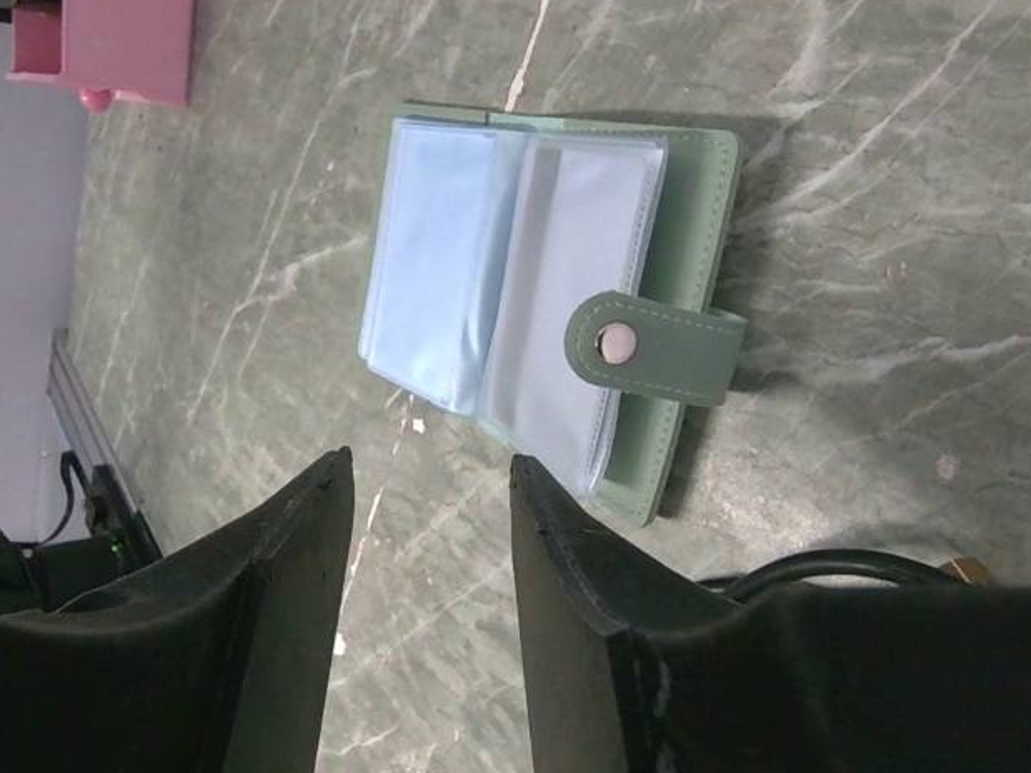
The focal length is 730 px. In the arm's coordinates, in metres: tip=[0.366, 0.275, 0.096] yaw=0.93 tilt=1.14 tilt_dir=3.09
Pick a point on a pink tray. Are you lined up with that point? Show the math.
Pink tray: at (107, 49)
Where the gripper would land, going straight down: (598, 450)
Error right in the image ≈ -0.335 m
Error up in the image ≈ 0.207 m
Image right, in the arm's axes = (cos(yaw), sin(yaw)) = (cos(0.93), sin(0.93)) = (0.598, 0.802)
Image up, in the arm's axes = (-sin(yaw), cos(yaw)) = (-0.802, 0.598)
Move = error right · image right + error up · image up = -0.335 · (0.598, 0.802) + 0.207 · (-0.802, 0.598) = (-0.366, -0.145) m
Goal = tip + move = (0.366, 0.275) + (-0.366, -0.145) = (0.000, 0.130) m
Length of the move = √((-0.366)² + (-0.145)²) = 0.394 m
Lined up (within 0.02 m)? 0.394 ≥ 0.02, so no
